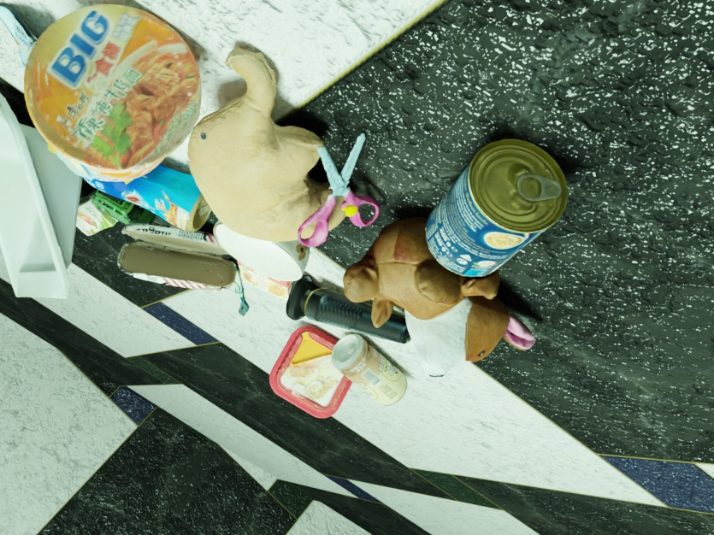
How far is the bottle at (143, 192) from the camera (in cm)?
95.3
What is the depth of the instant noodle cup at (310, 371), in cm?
122.3
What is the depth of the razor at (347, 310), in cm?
101.0
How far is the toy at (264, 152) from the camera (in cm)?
73.8
